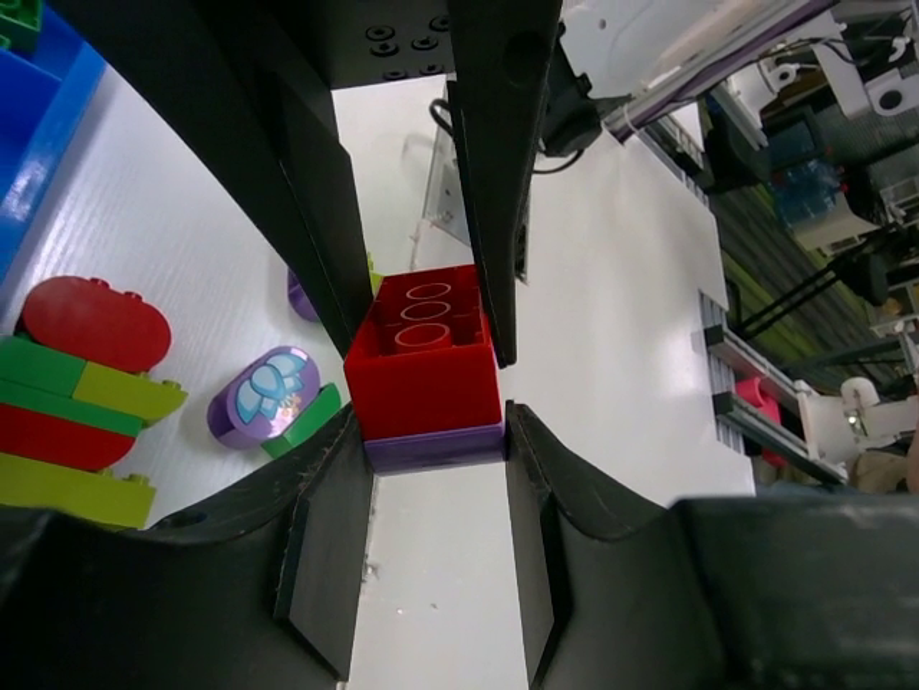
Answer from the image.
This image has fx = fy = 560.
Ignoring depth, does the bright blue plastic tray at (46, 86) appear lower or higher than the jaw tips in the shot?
higher
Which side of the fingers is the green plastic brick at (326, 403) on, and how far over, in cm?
left by 7.6 centimeters
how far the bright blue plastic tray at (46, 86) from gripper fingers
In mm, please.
258 millimeters
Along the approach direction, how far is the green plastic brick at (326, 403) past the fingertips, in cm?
11.1 centimeters
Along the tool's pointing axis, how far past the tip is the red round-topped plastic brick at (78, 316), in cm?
9.9 centimeters
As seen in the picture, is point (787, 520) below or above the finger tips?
below
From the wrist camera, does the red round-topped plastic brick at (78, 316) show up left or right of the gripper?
left
